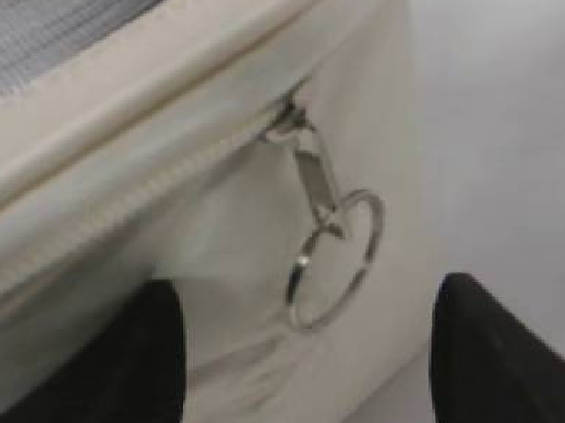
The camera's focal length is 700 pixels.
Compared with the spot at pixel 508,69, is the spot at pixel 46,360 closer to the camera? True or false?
True
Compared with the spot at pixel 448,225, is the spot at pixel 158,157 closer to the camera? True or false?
True
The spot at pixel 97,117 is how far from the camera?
About 3.6 inches
